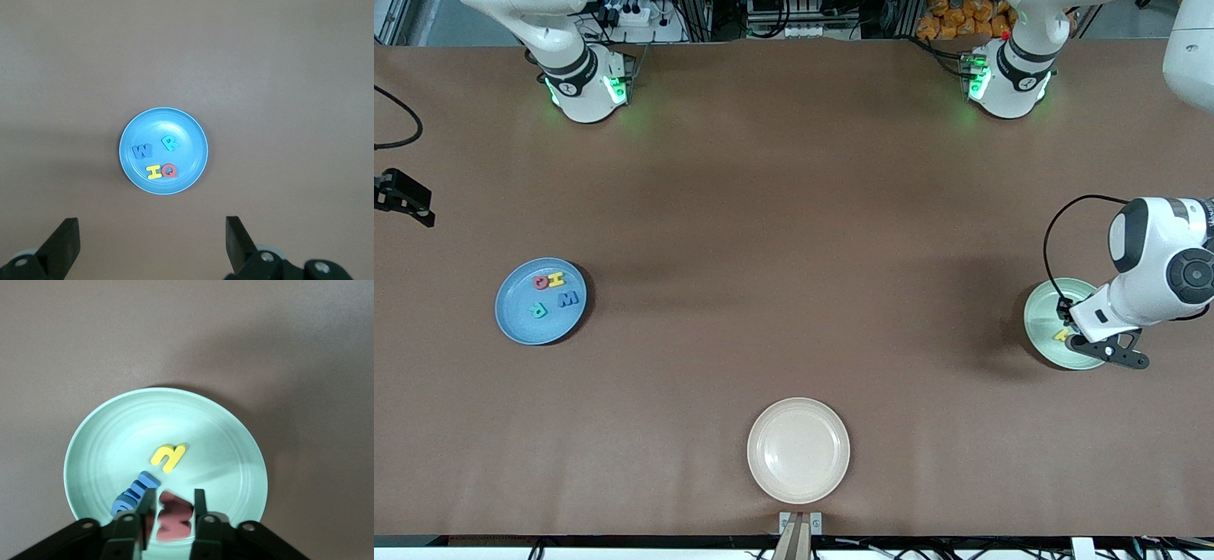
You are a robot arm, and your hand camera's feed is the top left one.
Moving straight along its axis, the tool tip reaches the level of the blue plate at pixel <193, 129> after 406 mm.
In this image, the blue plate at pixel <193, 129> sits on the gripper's right.
